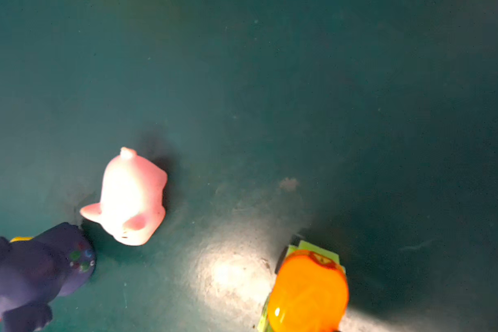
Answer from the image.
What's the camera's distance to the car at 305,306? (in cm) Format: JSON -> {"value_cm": 9.4}
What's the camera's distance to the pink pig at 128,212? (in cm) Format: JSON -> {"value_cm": 13.5}
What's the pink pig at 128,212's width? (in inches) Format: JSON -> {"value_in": 1.4}
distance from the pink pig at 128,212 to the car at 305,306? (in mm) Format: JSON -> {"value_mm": 93}
